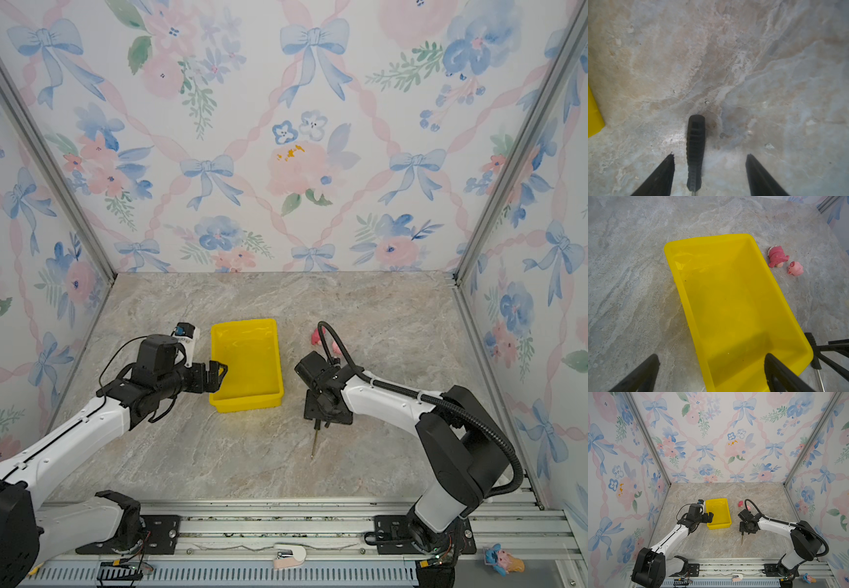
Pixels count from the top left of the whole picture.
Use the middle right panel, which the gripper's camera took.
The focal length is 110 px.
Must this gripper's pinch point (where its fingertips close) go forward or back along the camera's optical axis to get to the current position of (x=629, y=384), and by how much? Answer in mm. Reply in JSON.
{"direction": "back", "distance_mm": 34}

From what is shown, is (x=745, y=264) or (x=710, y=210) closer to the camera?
(x=745, y=264)

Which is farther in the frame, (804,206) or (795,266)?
(804,206)

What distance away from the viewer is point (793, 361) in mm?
178

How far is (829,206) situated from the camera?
1.927 ft

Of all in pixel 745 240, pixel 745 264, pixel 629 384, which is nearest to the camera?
pixel 629 384

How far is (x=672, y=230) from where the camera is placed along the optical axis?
27.0cm

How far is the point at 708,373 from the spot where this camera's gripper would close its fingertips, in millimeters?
49

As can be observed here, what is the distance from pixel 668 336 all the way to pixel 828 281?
19.85 inches

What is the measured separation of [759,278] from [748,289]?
0.138ft

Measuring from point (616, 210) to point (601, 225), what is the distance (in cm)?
5.3

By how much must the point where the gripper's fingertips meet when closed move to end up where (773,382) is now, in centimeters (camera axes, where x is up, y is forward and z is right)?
(-0.9, -0.9, 4.7)

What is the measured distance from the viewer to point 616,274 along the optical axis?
0.653ft

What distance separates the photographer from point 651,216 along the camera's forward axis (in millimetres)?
266

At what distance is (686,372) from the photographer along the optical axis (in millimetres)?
181

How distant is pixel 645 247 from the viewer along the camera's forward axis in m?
0.233

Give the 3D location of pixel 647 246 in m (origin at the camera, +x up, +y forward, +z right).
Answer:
(0.099, 0.236, -0.158)

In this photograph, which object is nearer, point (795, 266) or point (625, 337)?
point (625, 337)

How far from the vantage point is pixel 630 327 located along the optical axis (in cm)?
17.8

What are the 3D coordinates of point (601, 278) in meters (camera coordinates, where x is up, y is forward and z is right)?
(0.028, 0.190, -0.215)

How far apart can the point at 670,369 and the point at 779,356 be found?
0.642 feet

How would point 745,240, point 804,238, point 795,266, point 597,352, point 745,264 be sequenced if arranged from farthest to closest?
point 804,238
point 795,266
point 745,264
point 745,240
point 597,352

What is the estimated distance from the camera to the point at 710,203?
34.7 cm

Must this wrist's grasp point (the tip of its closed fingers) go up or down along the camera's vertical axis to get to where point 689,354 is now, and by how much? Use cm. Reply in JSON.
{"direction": "down", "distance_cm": 4.9}

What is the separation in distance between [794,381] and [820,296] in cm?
39.0

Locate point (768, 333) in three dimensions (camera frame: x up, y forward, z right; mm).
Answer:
(-82, 247, 110)

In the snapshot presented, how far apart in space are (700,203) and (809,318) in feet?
1.436
